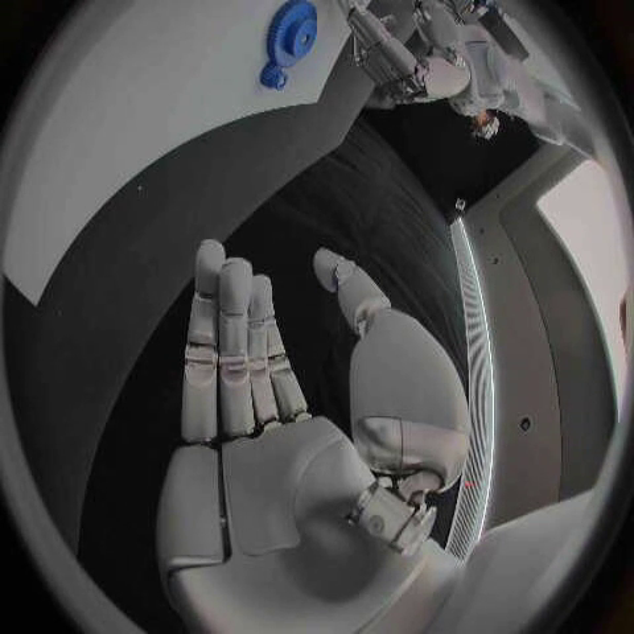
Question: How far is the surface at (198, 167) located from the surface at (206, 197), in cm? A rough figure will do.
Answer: 4

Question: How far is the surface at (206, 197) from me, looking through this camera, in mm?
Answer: 162

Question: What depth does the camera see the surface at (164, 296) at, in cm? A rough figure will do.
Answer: 18

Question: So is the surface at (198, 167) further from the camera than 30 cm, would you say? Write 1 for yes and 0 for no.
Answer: 0

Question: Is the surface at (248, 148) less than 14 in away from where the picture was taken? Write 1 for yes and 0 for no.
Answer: 1

